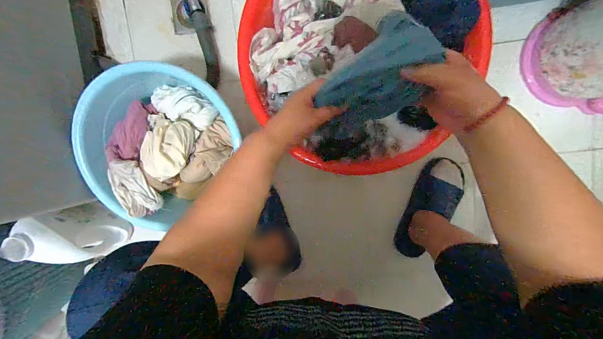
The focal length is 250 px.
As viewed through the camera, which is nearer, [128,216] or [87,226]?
[128,216]

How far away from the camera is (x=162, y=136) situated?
583 mm

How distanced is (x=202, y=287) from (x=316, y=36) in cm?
49.8

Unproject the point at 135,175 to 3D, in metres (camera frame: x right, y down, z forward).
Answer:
(-0.385, 0.014, 0.590)

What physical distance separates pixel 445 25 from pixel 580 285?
47.6cm

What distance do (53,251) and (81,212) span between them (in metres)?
0.109

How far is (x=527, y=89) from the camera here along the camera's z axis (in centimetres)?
66.2

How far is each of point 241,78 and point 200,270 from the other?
41.0 cm

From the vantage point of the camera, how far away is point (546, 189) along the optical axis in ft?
0.930

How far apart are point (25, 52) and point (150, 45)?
28.0cm

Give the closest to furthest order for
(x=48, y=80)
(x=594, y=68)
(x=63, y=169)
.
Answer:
(x=594, y=68) < (x=48, y=80) < (x=63, y=169)

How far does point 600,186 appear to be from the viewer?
658 mm

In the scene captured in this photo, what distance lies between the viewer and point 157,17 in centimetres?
73.4

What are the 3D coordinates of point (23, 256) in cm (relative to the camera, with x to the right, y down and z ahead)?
(-64.0, 20.0, 58.4)

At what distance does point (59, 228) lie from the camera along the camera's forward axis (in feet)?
2.145

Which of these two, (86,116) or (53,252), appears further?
(53,252)

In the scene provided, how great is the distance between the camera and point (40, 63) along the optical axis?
1.903 feet

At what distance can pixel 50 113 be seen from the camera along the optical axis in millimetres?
627

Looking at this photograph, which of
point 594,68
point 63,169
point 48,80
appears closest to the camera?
point 594,68

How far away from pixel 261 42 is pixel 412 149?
1.329 ft

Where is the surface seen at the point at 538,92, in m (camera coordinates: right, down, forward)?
(0.617, -0.202, 0.662)

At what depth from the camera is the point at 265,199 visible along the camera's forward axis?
37.3 centimetres
